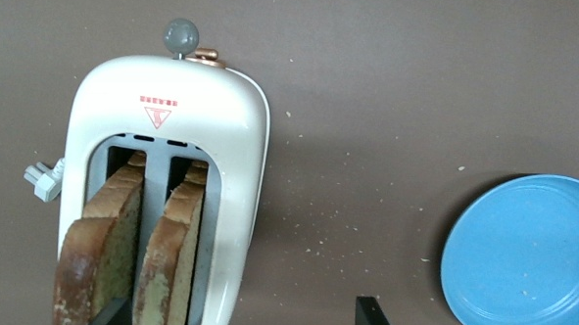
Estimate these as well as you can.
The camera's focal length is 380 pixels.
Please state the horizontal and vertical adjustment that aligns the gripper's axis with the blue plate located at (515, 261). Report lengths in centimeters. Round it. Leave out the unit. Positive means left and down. (-29, 7)
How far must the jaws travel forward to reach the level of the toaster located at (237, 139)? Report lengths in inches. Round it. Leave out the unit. 3
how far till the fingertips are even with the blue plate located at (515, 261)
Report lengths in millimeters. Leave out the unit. 252
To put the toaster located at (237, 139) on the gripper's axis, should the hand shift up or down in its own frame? up
